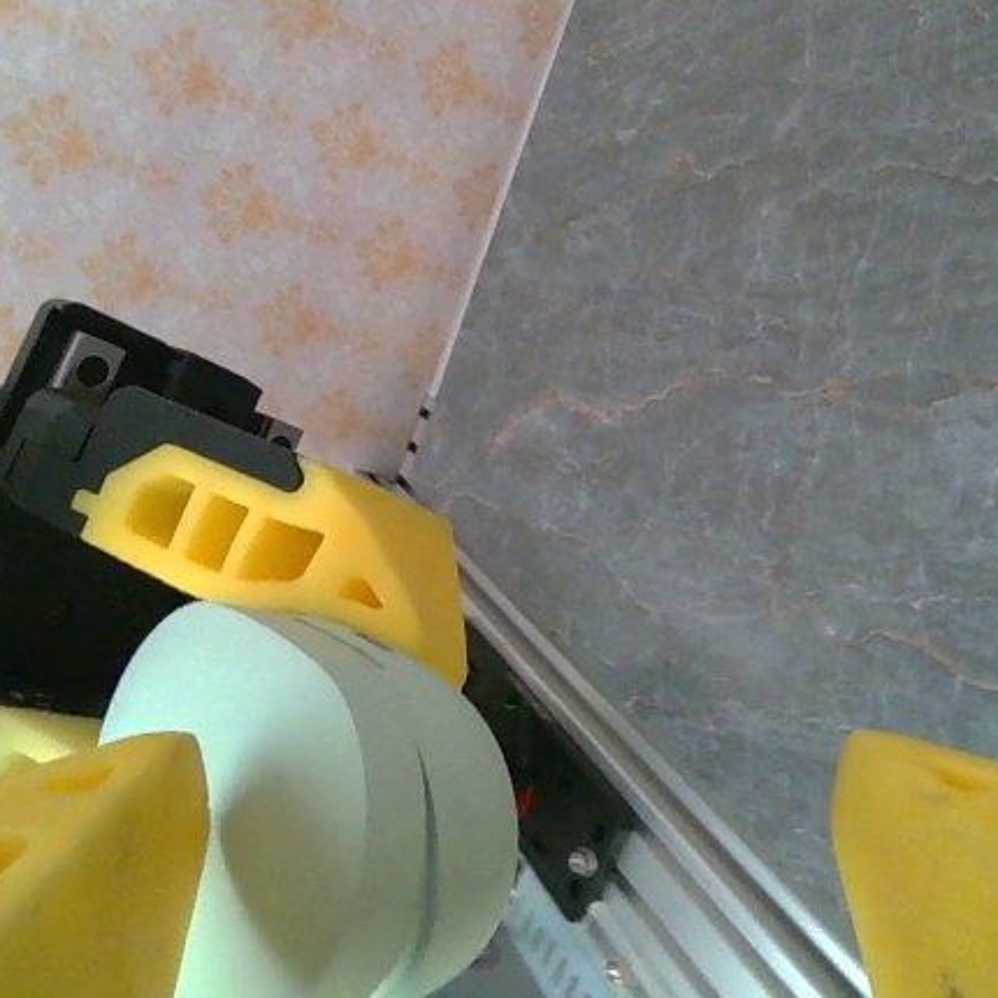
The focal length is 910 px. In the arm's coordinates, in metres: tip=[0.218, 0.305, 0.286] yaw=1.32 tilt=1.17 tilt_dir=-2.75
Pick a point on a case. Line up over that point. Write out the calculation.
Case: at (312, 792)
Going straight down, the gripper lands: right of the image
Error right in the image ≈ -0.011 m
Error up in the image ≈ -0.002 m
Image right, in the arm's axes = (cos(yaw), sin(yaw)) = (cos(1.32), sin(1.32)) = (0.248, 0.969)
Image up, in the arm's axes = (-sin(yaw), cos(yaw)) = (-0.969, 0.248)
Move = error right × image right + error up × image up = -0.011 × (0.248, 0.969) + (-0.002) × (-0.969, 0.248) = (-0.001, -0.011) m
Goal = tip + move = (0.218, 0.305) + (-0.001, -0.011) = (0.217, 0.294) m
Distance to move = √((-0.001)² + (-0.011)²) = 0.011 m
Lined up to begin with (within 0.02 m)? 0.011 < 0.02, so yes
